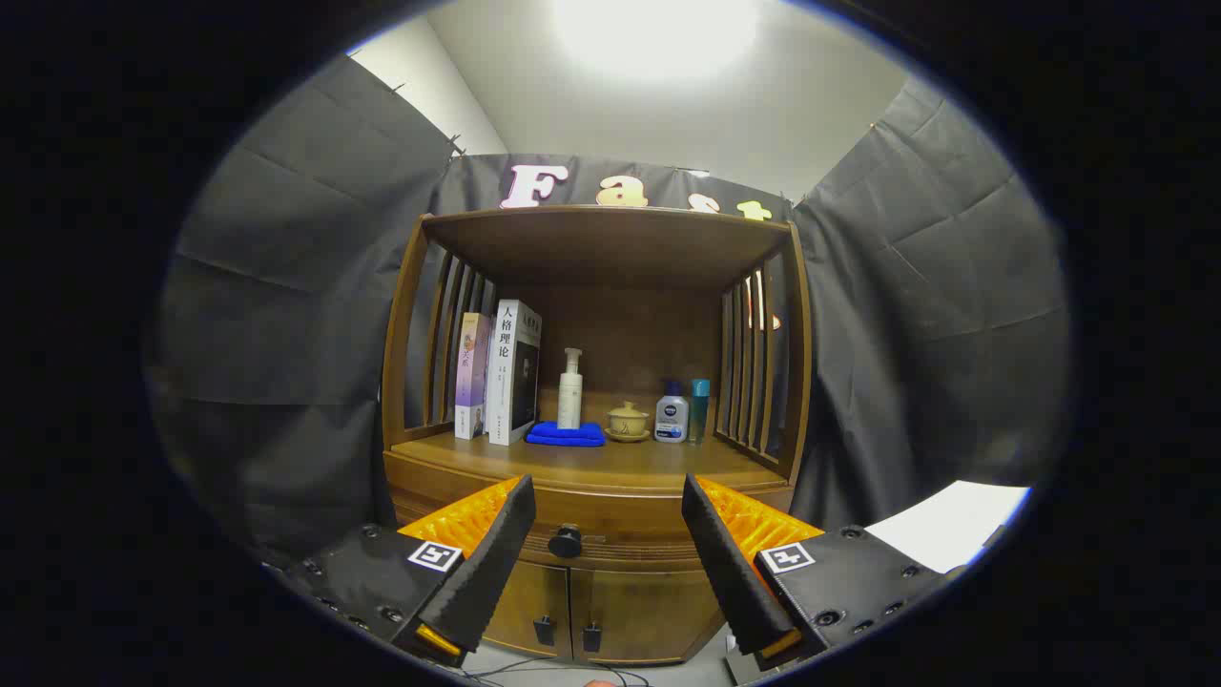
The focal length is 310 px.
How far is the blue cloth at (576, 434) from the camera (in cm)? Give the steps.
Actual size ≈ 12.9 cm
Opposite edges: (529, 433), (603, 435)
Size in pixels = √((603 - 529)² + (435 - 433)²) = 74 px
Depth = focal length × actual size / size in pixels = 310 × 12.9 / 74 = 54.0 cm
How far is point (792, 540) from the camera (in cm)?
7.4
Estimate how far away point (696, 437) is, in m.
0.564
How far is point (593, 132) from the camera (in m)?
1.863
